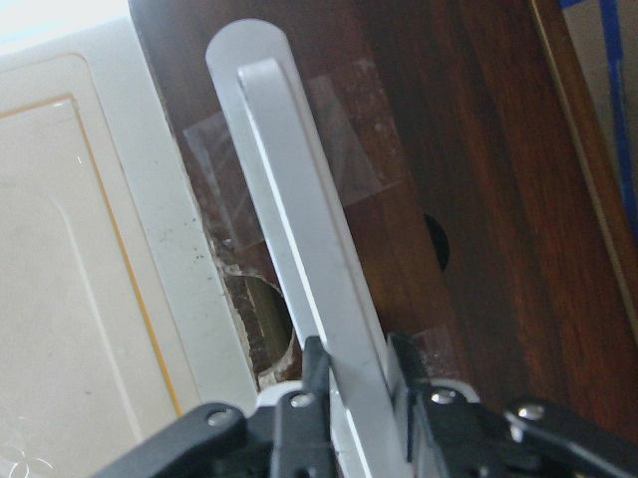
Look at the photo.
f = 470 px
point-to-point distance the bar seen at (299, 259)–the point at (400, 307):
5.7 cm
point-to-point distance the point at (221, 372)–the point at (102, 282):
7.3 cm
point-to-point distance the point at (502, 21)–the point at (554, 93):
4.5 cm
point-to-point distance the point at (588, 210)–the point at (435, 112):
9.4 cm
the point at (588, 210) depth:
23.9 cm
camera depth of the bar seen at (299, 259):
14.3 cm
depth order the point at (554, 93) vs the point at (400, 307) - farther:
The point at (554, 93)
